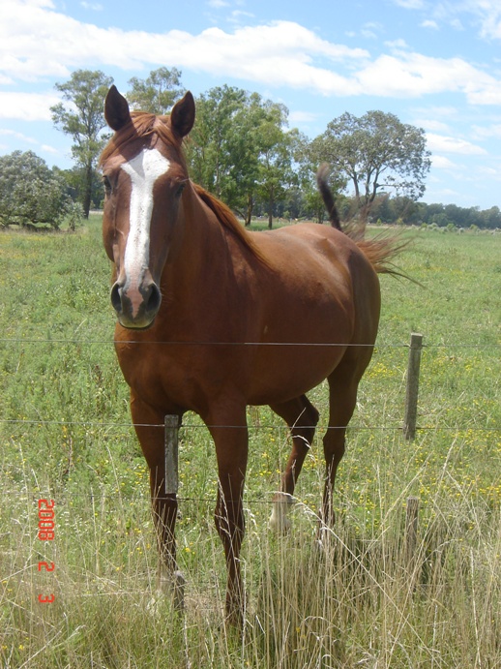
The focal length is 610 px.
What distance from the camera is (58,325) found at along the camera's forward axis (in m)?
9.70

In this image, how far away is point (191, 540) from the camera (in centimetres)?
362

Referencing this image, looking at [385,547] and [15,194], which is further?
[15,194]

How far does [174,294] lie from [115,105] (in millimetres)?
862

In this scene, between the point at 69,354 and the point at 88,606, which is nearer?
the point at 88,606

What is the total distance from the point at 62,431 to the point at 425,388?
13.5 feet

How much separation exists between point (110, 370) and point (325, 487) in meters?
3.10

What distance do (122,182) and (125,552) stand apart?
191cm

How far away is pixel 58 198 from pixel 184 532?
121 feet

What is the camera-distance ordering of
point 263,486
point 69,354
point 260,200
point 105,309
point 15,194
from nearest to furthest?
point 263,486 → point 69,354 → point 105,309 → point 15,194 → point 260,200

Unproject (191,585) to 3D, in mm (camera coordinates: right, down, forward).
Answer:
(-282, 1209, 2941)

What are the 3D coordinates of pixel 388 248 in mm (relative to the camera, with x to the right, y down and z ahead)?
(1191, -744, 5266)

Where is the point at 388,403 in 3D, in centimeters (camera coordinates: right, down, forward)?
(141, 70, 625)

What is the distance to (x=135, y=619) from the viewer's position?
8.59ft

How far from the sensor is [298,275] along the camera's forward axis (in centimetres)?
364

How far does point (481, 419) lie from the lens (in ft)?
19.2

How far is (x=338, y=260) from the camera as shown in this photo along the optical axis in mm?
4398

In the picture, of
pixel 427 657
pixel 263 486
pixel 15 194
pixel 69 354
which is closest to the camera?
pixel 427 657

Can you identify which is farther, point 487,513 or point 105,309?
point 105,309

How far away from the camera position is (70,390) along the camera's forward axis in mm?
5844

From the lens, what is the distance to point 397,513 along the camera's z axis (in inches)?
128

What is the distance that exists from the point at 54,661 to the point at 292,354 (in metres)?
1.88

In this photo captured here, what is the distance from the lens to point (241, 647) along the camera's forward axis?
2713 millimetres
